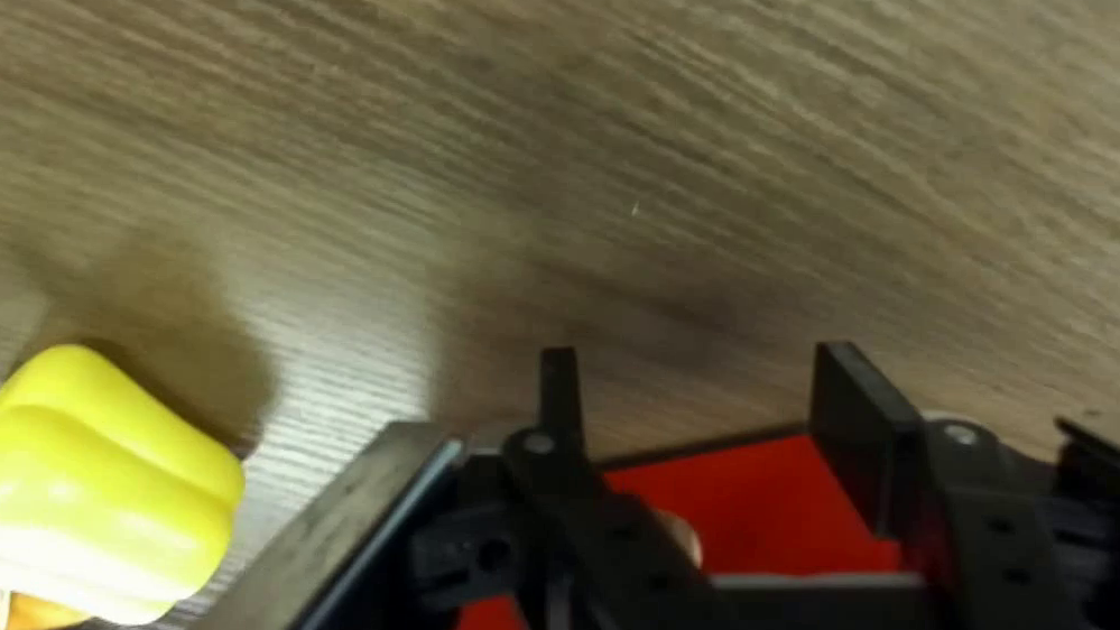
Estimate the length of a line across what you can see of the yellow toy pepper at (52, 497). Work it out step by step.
Real span ≈ 5.3 cm
Endpoints: (28, 594), (91, 350)
Apparent span = √((91 - 28)² + (594 - 350)²) = 252 px
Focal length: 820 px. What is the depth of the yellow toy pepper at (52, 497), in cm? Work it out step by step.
Depth = focal length · real span / apparent span = 820 · 5.3 / 252 = 17.2 cm
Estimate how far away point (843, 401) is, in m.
0.155
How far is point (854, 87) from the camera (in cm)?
17.2
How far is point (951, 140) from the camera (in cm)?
17.9
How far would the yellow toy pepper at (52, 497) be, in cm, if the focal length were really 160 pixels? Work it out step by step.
Depth = focal length · real span / apparent span = 160 · 5.3 / 252 = 3.4 cm
